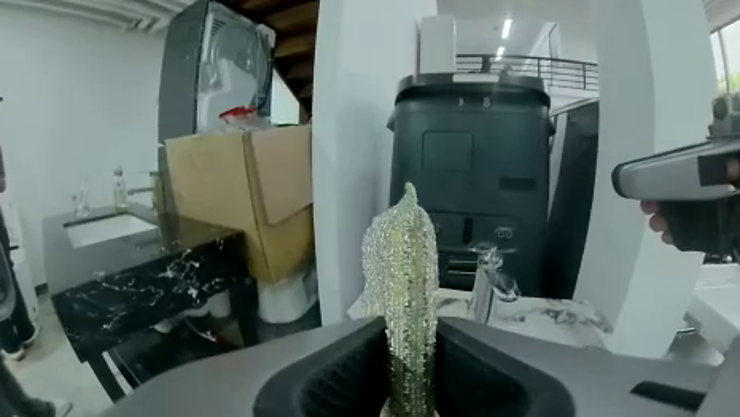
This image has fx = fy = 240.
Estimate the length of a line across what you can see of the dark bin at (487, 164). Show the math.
True size ≈ 52.7 cm
Edge pixels: (392, 178), (548, 186)
Size in pixels = √((548 − 392)² + (186 − 178)²) = 156 px
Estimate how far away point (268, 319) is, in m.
1.058
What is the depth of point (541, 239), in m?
0.755
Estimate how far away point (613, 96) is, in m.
0.478
